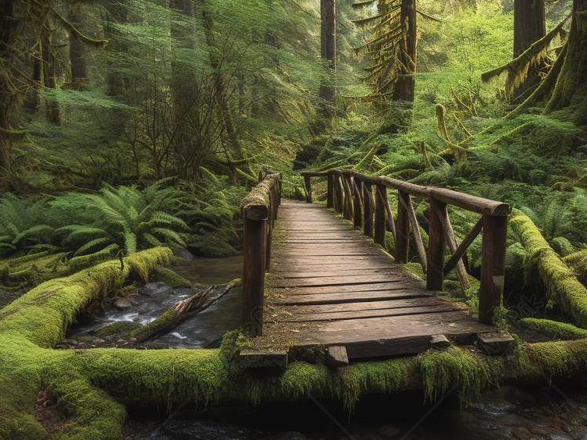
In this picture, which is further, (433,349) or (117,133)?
(117,133)

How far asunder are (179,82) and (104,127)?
7.04 feet

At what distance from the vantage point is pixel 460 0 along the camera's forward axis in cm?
1537

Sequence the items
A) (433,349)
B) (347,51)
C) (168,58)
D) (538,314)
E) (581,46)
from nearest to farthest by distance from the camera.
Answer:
(433,349) → (538,314) → (581,46) → (168,58) → (347,51)

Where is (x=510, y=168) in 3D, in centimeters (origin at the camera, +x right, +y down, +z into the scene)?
(434, -104, 774)

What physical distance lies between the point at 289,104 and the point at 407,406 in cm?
1560

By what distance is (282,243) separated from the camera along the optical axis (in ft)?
21.7

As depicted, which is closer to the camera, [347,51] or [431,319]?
[431,319]

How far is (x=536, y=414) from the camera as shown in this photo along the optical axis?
308 cm

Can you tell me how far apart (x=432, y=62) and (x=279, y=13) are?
13.3 m

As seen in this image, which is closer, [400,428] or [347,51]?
[400,428]

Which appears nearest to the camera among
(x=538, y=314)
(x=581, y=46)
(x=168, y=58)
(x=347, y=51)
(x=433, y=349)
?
(x=433, y=349)

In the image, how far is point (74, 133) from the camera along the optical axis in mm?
10651

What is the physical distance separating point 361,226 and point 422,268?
332 centimetres

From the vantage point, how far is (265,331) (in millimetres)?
3215

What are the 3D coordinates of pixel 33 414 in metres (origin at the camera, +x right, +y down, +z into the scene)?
(-1.70, 1.29, 2.95)

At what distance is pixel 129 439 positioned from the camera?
3.01 m

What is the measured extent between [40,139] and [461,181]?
1065 cm

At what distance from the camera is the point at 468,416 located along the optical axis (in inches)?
126

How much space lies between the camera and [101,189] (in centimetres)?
994

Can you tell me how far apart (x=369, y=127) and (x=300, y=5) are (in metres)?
8.92

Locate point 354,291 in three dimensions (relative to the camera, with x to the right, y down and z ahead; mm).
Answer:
(647, 734, 4170)

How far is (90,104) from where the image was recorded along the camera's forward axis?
32.0 feet
